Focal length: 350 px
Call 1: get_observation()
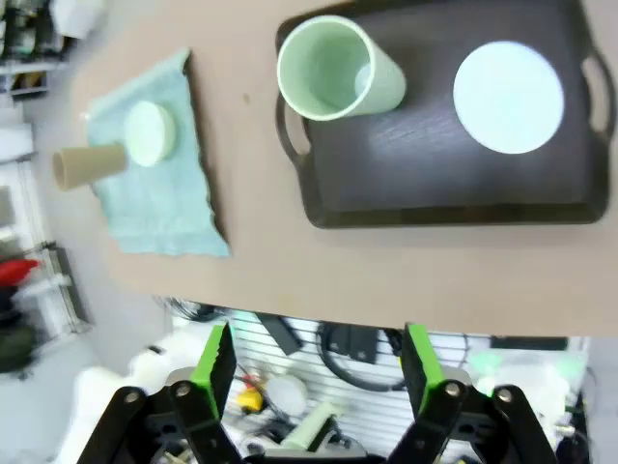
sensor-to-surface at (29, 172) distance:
307.0 cm.
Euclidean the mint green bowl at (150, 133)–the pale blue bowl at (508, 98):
53.3 cm.
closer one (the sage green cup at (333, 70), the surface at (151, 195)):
The sage green cup at (333, 70).
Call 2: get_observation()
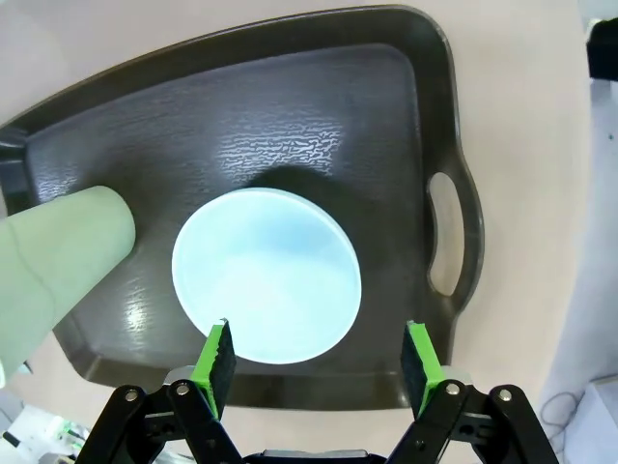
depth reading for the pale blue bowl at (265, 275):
19.8 cm.
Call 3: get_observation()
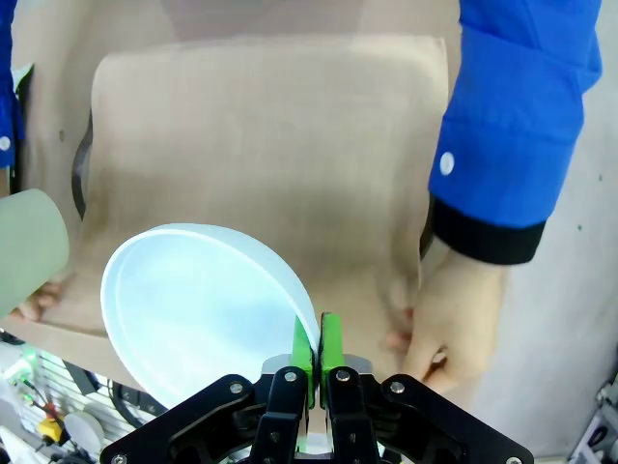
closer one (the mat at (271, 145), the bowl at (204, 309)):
The bowl.
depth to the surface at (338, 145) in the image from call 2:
21.7 cm.
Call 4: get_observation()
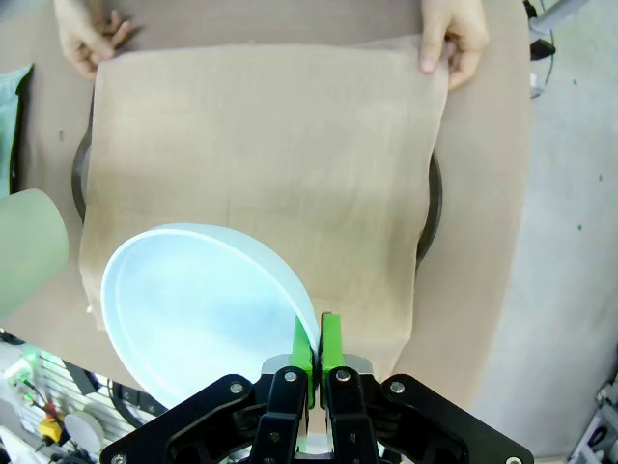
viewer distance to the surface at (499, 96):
31.7 cm.
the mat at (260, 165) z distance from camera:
35.4 cm.
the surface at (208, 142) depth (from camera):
35.7 cm.
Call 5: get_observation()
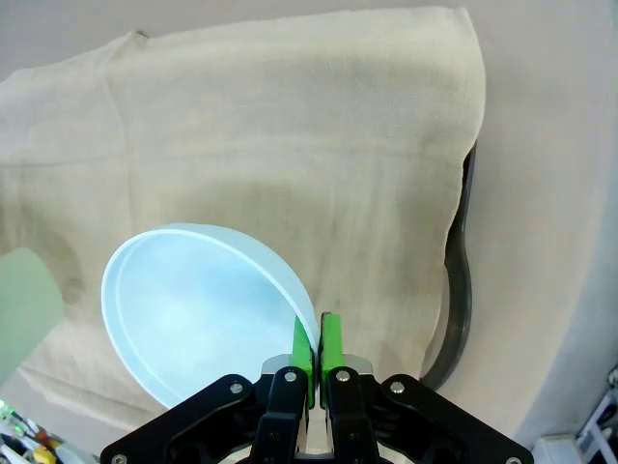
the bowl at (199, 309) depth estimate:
17.1 cm.
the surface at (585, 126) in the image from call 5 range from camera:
16.3 cm.
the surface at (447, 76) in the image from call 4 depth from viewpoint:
31.0 cm.
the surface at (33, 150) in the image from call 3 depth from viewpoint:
39.5 cm.
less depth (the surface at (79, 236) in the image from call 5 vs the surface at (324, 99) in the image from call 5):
The surface at (324, 99) in the image from call 5.
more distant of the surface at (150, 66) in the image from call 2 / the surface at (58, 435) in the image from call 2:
The surface at (58, 435) in the image from call 2.
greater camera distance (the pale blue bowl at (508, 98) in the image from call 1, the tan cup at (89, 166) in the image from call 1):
The tan cup.
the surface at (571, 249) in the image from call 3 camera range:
117.1 cm.
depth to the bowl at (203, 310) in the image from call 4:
16.7 cm.
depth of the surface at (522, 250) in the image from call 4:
120.3 cm.
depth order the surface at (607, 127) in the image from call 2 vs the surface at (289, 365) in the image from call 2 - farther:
The surface at (607, 127) in the image from call 2.
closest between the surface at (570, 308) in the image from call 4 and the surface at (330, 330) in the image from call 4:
The surface at (330, 330) in the image from call 4.
